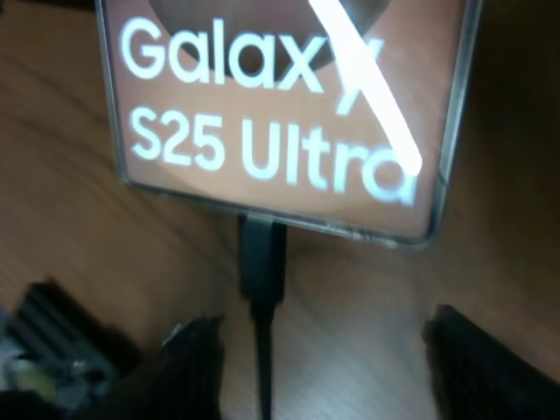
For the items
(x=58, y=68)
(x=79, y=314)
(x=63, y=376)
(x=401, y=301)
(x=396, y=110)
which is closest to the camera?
(x=396, y=110)

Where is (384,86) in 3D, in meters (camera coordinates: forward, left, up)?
(0.066, -0.019, 0.022)

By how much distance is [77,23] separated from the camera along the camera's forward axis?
0.519m

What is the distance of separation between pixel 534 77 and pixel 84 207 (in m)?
0.471

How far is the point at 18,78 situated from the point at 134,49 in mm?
580

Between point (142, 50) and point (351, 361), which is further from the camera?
point (351, 361)

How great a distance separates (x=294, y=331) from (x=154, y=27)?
290 mm

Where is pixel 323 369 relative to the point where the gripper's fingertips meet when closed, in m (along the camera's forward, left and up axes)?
(0.219, -0.029, -0.098)

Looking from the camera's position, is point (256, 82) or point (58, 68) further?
point (58, 68)

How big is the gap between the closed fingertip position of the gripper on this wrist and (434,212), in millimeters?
47

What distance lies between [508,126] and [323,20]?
289 millimetres

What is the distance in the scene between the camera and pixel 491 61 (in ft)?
1.001

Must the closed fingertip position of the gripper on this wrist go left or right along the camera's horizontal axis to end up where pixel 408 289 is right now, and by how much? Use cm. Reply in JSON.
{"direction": "right", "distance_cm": 9.6}

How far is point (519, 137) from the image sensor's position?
0.286 m

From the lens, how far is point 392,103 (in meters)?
0.066

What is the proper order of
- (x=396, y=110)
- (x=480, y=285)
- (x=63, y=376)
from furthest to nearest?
1. (x=63, y=376)
2. (x=480, y=285)
3. (x=396, y=110)

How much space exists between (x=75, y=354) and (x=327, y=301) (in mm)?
252

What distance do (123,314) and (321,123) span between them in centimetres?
39.2

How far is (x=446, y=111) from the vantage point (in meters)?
0.062

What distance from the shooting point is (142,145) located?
0.302 ft

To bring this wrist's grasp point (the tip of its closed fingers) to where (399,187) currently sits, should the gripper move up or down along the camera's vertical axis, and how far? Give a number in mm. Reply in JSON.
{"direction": "up", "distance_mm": 39}

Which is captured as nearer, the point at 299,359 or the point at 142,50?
the point at 142,50

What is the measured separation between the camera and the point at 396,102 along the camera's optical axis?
0.066m

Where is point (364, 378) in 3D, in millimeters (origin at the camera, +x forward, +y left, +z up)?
(300, -68, -136)

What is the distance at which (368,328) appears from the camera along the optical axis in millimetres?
305

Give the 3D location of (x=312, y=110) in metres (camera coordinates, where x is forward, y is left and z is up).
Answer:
(0.072, -0.006, 0.019)

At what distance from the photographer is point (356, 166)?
7.1 centimetres
